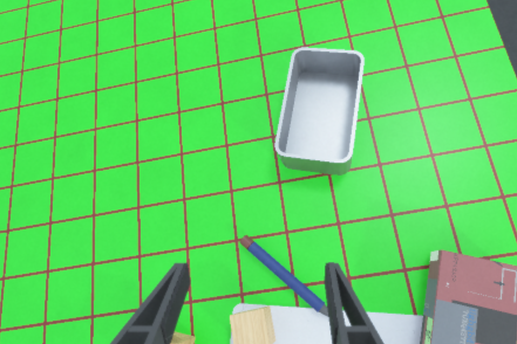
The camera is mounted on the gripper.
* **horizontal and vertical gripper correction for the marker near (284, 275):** right by 0.8 cm / down by 17.0 cm
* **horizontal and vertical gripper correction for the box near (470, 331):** right by 16.1 cm / down by 16.9 cm
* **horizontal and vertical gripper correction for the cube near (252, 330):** left by 2.0 cm / down by 19.4 cm
